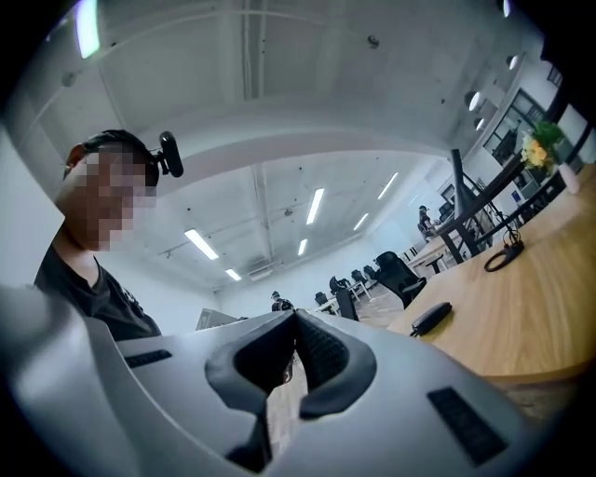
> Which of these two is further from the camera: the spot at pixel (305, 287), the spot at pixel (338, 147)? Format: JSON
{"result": "spot at pixel (305, 287)"}
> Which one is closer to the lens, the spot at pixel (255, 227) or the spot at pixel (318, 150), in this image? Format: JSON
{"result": "spot at pixel (318, 150)"}
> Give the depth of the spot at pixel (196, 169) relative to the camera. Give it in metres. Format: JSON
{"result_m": 0.82}
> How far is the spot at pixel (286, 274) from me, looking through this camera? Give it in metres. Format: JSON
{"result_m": 5.62}
